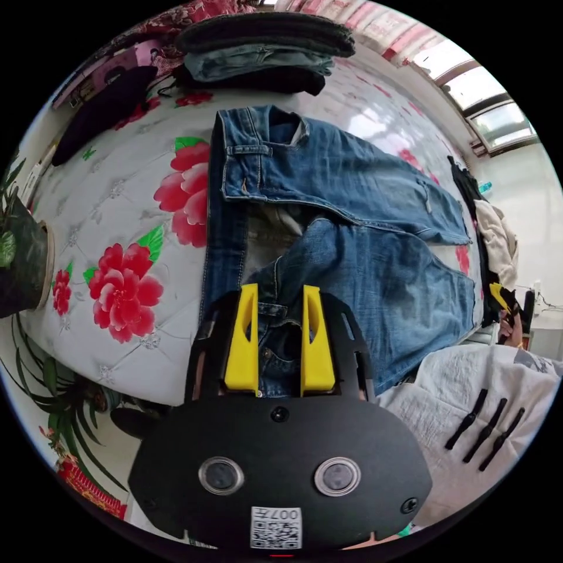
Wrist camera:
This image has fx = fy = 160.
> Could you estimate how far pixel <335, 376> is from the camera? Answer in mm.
64 mm
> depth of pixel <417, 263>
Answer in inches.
9.0 in
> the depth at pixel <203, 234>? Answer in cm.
17.9 cm
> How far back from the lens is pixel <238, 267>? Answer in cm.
18.7 cm
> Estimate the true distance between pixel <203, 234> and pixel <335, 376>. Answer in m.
0.195 m
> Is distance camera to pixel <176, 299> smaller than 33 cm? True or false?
true
